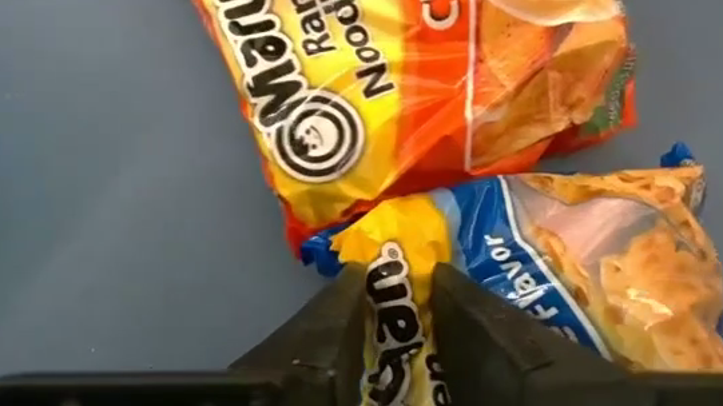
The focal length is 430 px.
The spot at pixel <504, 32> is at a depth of 9.9 cm.
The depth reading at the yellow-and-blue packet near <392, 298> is 9.2 cm.
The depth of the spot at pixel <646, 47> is 14.4 cm.
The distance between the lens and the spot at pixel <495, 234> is 9.5 cm.
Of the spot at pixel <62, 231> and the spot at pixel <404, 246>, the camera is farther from the spot at pixel <62, 231>.
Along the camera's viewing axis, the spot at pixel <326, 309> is 7.9 cm out.
